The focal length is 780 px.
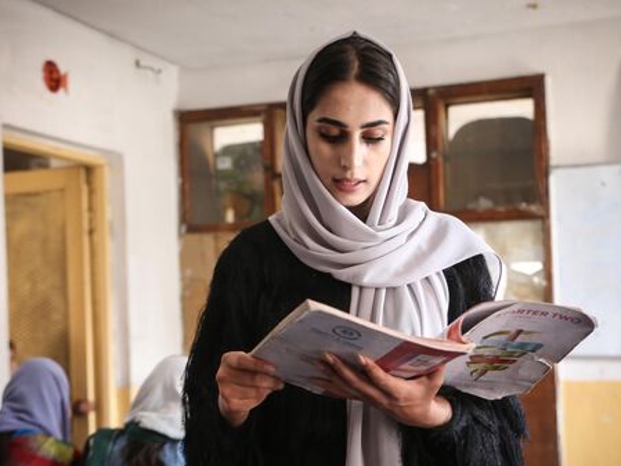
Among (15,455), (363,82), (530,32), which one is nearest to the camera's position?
(363,82)

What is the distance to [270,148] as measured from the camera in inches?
161

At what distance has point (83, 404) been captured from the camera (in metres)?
3.65

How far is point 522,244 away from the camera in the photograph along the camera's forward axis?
12.2 ft

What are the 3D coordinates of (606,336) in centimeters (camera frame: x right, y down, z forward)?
(135, 47, 363)

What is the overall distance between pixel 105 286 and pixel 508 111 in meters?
2.10

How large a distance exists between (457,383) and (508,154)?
2871mm

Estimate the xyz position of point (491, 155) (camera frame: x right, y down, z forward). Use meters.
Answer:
(0.86, -0.37, 3.76)

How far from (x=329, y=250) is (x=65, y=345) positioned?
292 cm

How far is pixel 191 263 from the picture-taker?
4.23m

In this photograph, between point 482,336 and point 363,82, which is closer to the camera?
point 482,336

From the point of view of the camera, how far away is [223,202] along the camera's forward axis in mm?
4219

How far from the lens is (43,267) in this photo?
376cm

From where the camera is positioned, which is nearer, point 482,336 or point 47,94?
point 482,336

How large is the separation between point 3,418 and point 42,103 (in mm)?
1372

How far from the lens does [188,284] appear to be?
4251 mm

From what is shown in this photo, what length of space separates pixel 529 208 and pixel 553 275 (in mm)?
333

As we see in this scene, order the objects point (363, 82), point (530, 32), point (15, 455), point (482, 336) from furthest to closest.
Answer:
1. point (530, 32)
2. point (15, 455)
3. point (363, 82)
4. point (482, 336)

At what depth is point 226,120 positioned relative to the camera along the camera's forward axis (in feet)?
13.9

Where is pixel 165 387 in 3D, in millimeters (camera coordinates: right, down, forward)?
(-446, 476, 2391)

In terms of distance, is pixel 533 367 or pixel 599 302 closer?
pixel 533 367

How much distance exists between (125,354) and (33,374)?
49.2 inches

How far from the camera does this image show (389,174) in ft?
3.78
